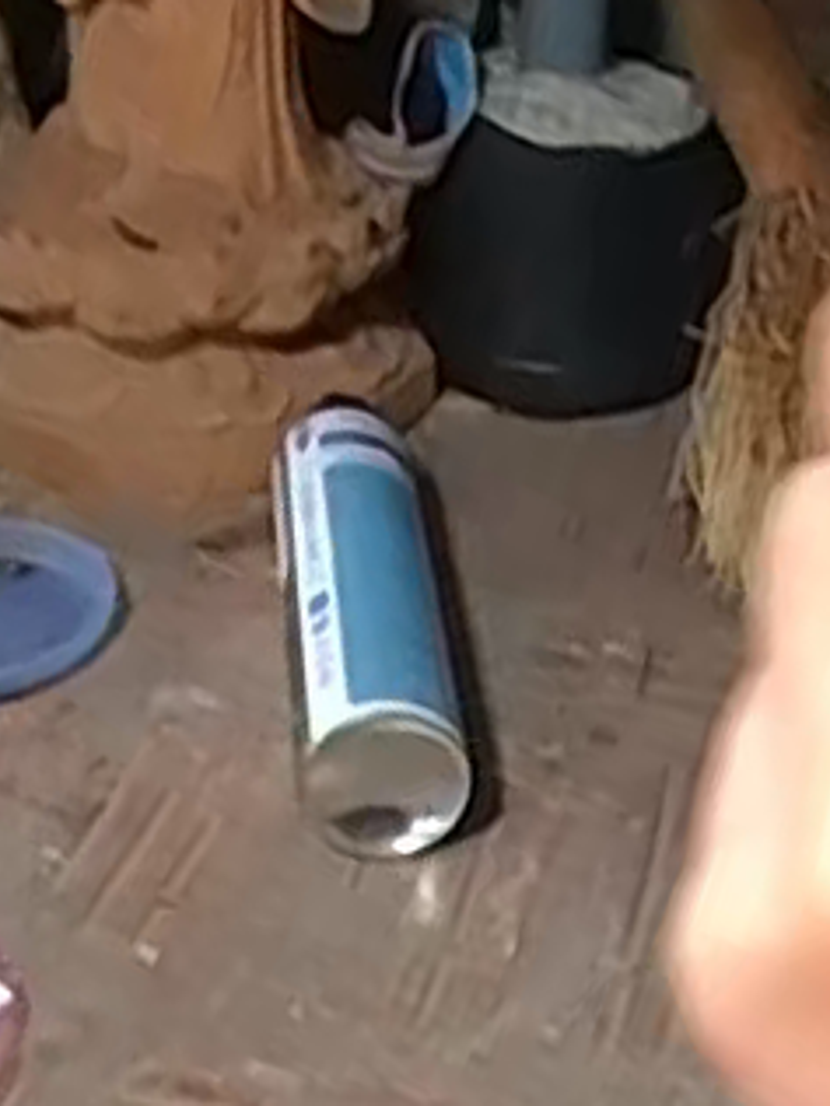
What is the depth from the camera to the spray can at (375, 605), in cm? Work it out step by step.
Edges: (331, 403), (398, 859)
Actual size parallel to the image plane ≈ 19.2 cm
Apparent size = √((398 − 331)² + (859 − 403)²) = 461 px
Focal length ≈ 2070 px
Depth = focal length × actual size ÷ apparent size = 2070 × 19.2 ÷ 461 = 86.2 cm
